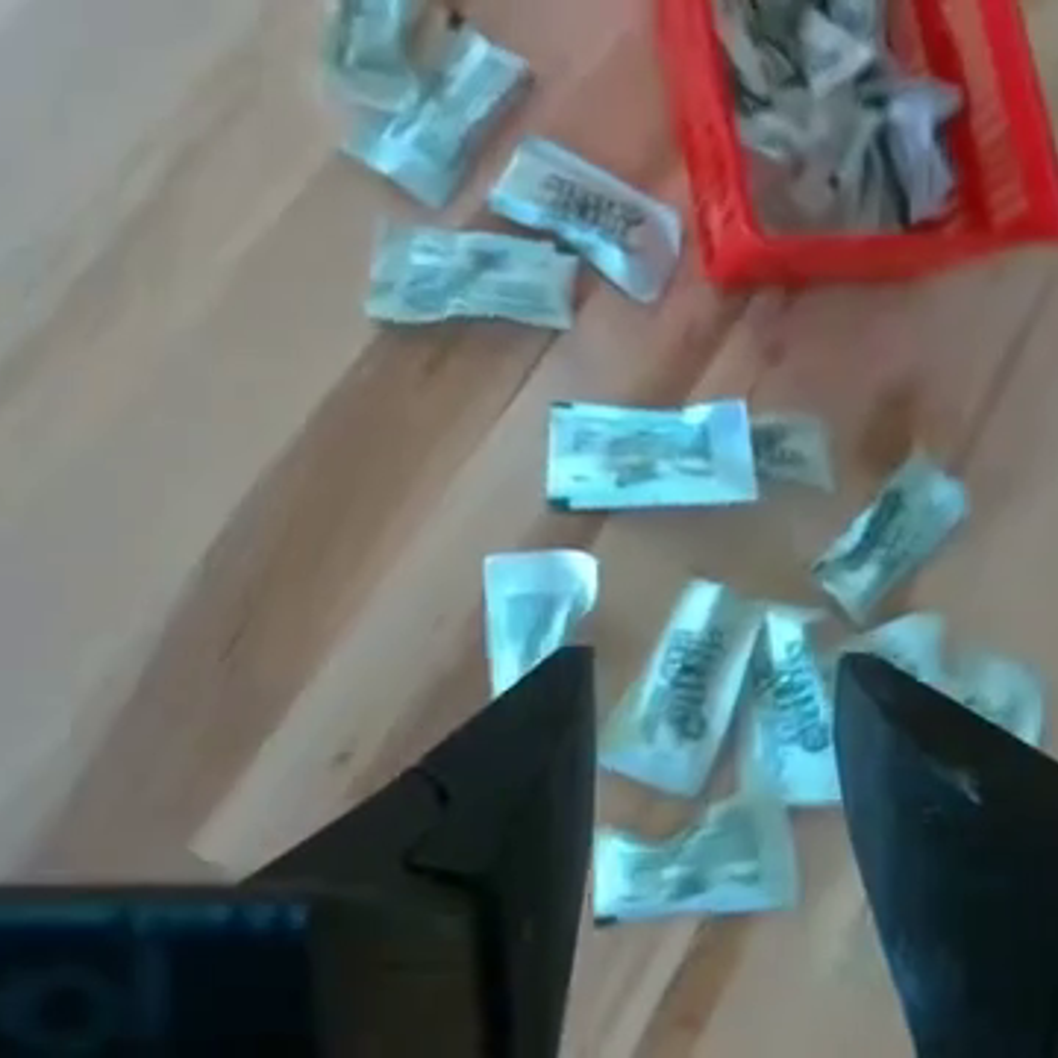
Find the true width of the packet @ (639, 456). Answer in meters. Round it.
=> It's about 0.03 m across.
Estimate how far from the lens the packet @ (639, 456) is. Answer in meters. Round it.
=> 0.29 m, roughly.
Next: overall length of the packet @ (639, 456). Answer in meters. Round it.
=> Roughly 0.06 m.
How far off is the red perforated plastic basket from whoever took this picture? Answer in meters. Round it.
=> I'd say 0.31 m.
